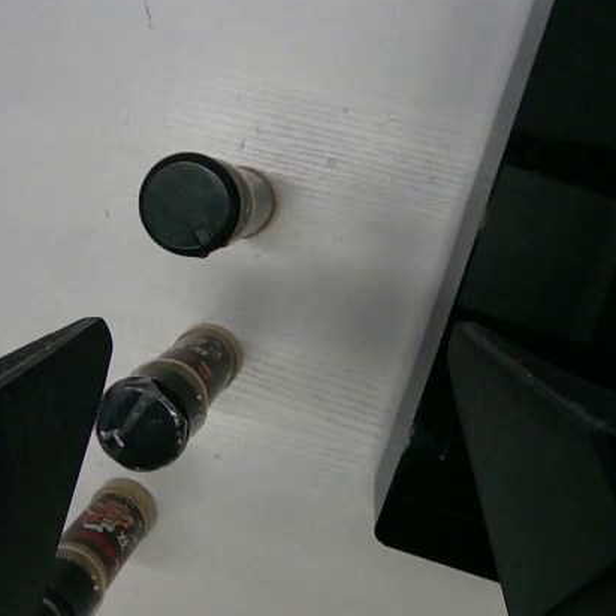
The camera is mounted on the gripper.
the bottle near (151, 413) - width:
37 mm
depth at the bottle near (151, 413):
238 mm
